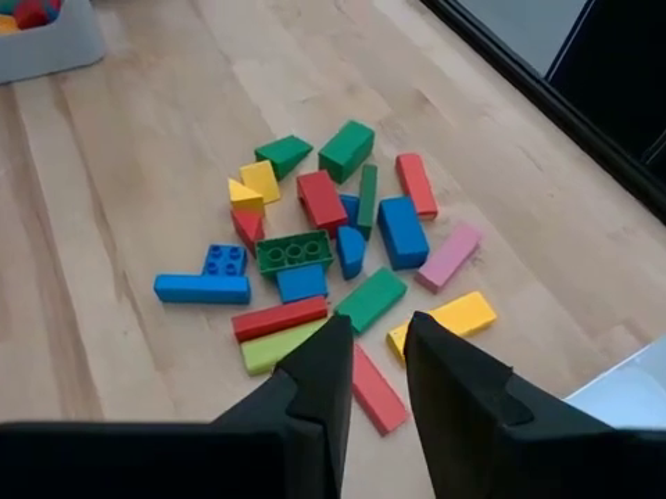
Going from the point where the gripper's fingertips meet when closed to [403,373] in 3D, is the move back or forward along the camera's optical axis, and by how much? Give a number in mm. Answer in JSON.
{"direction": "forward", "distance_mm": 248}

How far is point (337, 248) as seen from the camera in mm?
398

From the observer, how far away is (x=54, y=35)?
1.621 ft

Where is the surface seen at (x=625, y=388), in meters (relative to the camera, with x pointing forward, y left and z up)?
(0.352, -0.235, -0.112)

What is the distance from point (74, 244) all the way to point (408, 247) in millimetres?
302

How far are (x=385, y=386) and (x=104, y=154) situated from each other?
1.207 ft

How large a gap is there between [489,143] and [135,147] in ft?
1.266

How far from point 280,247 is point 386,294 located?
102mm

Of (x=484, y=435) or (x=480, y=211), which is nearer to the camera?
(x=484, y=435)

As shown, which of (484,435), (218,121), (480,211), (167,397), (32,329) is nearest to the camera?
(484,435)

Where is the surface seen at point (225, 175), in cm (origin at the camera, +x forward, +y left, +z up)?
(46.0, 11.0, 7.6)

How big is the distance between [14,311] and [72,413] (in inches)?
4.30

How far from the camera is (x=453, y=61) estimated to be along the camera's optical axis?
0.576 metres

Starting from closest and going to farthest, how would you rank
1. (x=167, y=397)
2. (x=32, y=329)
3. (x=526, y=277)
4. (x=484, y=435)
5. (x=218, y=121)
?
(x=484, y=435) < (x=167, y=397) < (x=32, y=329) < (x=526, y=277) < (x=218, y=121)

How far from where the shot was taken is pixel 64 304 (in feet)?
1.241

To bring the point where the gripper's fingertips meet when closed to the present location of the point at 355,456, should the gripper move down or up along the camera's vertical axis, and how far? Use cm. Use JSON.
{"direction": "down", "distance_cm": 13.1}

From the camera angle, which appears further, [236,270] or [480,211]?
[480,211]

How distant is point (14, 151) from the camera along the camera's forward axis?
0.467 m

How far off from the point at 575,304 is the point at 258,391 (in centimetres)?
40.2

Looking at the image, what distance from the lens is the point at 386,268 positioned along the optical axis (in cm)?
39.2

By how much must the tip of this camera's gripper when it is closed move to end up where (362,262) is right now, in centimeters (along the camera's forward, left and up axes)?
(27.9, -1.3, 0.8)

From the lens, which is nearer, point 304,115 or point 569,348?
point 569,348

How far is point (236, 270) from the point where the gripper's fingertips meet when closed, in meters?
0.285

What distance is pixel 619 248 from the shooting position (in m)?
0.430

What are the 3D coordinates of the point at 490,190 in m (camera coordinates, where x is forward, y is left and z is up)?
(0.464, -0.164, 0.062)

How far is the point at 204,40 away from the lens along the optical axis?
1.903 feet

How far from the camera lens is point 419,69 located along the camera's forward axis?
0.565 m
